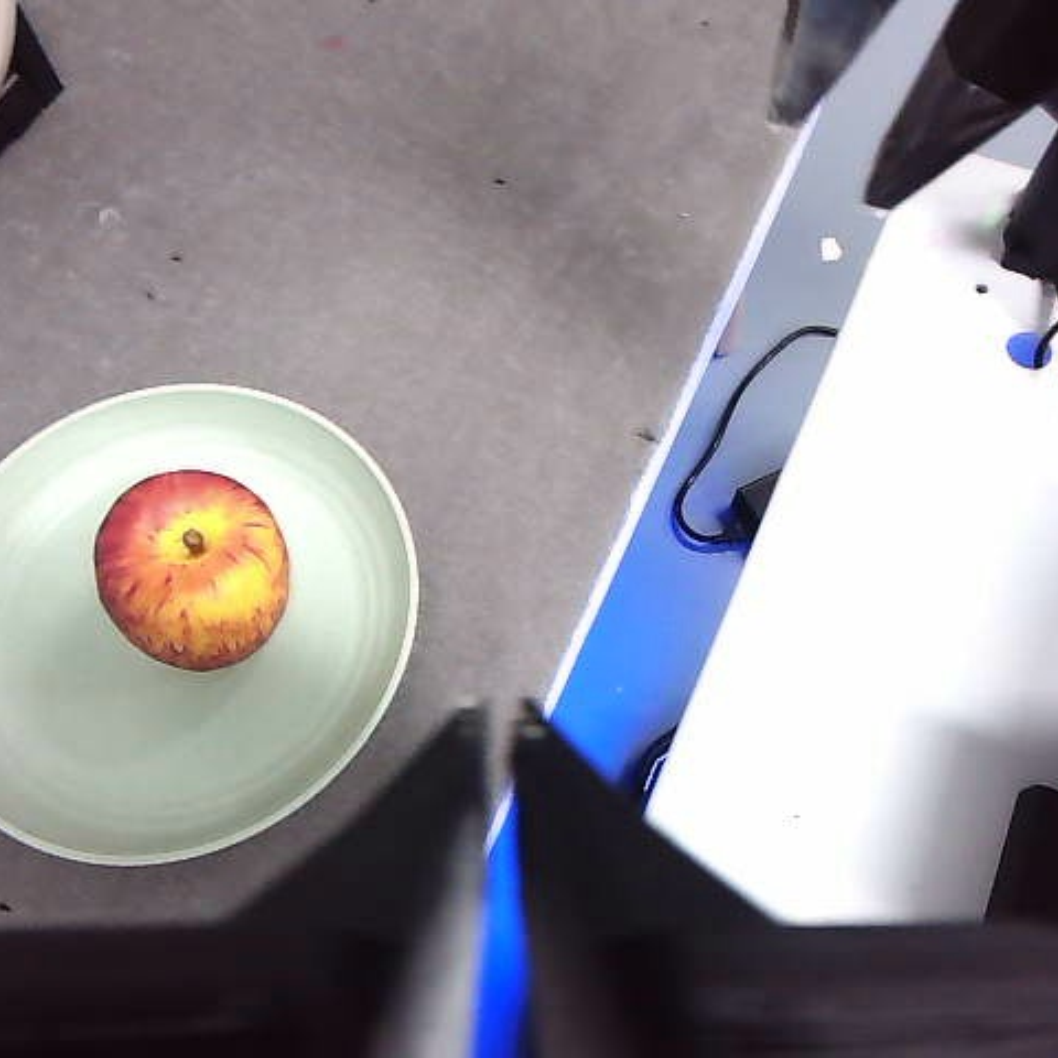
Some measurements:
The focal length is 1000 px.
The apple less wide than 110 mm?
yes
If I'm looking through this camera, how far away is the plate at pixel [102, 754]? No need to be exact.
395 mm
